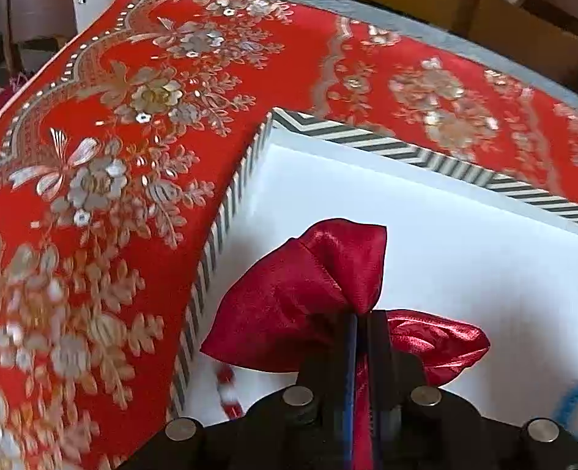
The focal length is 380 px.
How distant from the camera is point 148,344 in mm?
202

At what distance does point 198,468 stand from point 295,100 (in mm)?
315

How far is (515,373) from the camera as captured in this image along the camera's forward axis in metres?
0.211

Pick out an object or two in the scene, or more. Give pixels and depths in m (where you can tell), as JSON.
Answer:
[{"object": "red-and-white bead string", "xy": [229, 390]}, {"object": "dark red satin pouch", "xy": [303, 298], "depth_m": 0.122}]

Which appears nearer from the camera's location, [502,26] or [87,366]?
[87,366]

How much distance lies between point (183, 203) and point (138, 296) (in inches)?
2.85

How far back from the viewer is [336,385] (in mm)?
82

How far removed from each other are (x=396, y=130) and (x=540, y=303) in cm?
20.0

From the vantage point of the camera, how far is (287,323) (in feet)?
0.409

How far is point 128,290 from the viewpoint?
8.53 inches

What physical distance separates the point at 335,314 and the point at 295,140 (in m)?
0.188

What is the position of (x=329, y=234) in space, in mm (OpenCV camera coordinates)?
(13, 0, 122)

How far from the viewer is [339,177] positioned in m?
0.280

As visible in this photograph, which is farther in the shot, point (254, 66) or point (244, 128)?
point (254, 66)

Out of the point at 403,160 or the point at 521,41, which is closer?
the point at 403,160

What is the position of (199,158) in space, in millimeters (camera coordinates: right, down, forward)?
(-69, -57, 278)

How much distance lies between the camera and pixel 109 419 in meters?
0.175

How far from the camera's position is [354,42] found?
1.323 feet
